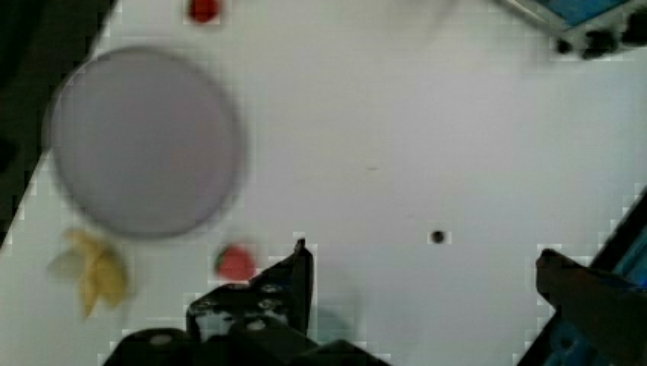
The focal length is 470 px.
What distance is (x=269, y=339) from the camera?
97 mm

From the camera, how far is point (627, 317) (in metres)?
0.121

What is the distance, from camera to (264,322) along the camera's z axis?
10.3cm

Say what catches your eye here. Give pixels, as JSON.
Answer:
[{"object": "white table", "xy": [382, 138]}]

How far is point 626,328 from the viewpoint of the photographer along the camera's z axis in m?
0.121
